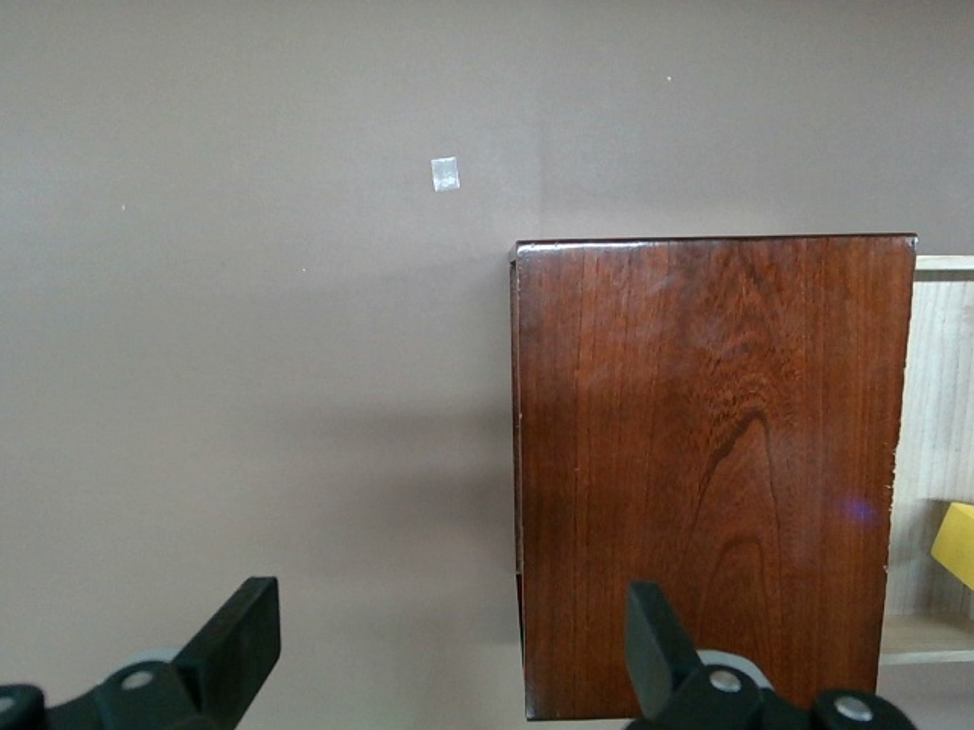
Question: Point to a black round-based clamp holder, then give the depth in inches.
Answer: I can't find the black round-based clamp holder in this picture.

